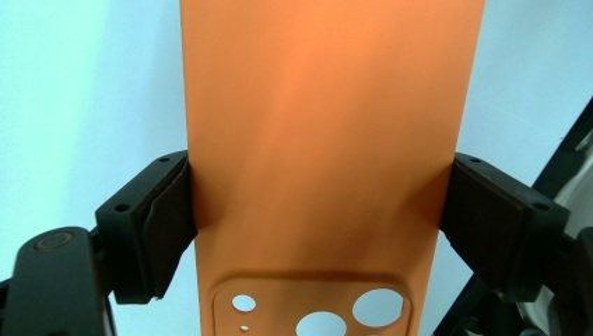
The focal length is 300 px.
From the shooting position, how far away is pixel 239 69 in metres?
0.073

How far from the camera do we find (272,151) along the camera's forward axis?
0.259ft

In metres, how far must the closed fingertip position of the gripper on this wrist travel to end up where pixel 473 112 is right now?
0.139

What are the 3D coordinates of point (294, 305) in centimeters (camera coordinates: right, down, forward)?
(-0.1, 4.3, 9.4)

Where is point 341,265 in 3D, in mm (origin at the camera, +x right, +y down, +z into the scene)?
(13, 29, 90)

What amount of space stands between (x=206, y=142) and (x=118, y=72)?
0.147m

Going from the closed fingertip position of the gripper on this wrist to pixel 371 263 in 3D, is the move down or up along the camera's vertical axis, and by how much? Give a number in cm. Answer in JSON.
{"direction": "down", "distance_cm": 2.6}

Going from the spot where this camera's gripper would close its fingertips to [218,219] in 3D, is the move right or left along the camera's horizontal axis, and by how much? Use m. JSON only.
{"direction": "left", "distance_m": 0.032}

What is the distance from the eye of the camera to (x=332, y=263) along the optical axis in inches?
3.52

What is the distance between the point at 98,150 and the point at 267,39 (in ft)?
0.591

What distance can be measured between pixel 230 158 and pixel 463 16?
2.58 inches

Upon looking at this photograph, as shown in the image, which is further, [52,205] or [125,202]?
[52,205]

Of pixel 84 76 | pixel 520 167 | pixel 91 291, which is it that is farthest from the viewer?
pixel 520 167

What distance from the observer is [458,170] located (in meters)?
0.081

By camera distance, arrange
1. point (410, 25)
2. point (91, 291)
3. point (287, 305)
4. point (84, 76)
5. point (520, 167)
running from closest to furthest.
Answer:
point (91, 291)
point (410, 25)
point (287, 305)
point (84, 76)
point (520, 167)

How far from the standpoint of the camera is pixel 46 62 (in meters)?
0.183

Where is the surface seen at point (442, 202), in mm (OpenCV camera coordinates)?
(41, 10, 85)

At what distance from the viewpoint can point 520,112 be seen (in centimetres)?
19.5

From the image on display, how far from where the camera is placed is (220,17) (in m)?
0.069

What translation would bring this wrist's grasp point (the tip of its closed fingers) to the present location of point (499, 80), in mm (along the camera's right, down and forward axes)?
(118, -57, 77)

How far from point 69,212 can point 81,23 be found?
0.126 m

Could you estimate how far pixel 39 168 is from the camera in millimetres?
203

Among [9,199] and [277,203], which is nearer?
[277,203]

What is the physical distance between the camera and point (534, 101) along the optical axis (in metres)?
0.193

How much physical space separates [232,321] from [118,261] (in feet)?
0.152
